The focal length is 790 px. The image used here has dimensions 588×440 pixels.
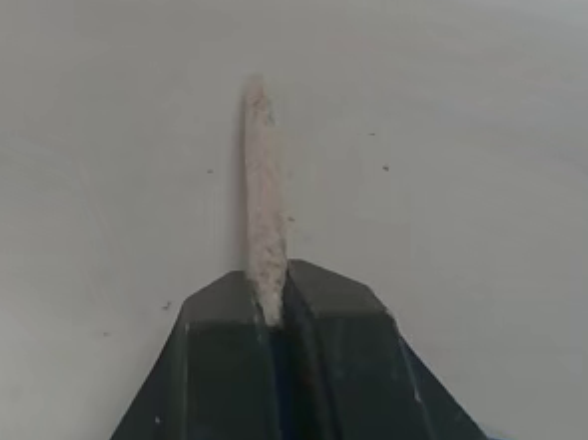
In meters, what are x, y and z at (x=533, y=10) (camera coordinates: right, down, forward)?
(0.045, -0.040, 0.156)

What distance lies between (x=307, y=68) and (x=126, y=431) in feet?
0.26

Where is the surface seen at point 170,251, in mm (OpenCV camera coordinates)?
(-17, 4, 105)

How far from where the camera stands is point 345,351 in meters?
0.07

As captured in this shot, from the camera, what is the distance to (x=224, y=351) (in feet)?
0.23

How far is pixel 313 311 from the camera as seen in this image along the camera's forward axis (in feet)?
0.25

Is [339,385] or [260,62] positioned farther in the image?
[260,62]

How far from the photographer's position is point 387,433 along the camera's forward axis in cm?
6.5

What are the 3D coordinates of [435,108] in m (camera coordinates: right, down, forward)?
(0.023, -0.018, 0.131)

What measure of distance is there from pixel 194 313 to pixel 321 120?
5.5cm

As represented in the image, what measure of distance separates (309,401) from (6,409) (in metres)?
0.04

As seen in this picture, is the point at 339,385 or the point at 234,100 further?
the point at 234,100

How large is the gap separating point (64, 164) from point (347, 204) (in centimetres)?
4.1

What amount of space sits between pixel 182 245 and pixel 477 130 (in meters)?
0.05

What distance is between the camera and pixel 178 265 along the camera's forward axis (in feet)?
0.34

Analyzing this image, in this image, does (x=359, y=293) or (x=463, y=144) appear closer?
(x=359, y=293)

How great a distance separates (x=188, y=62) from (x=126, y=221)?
0.112ft

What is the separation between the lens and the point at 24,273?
0.325 ft

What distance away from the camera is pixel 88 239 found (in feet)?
0.34

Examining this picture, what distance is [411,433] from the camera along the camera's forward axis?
65 mm

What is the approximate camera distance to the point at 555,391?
0.10 m
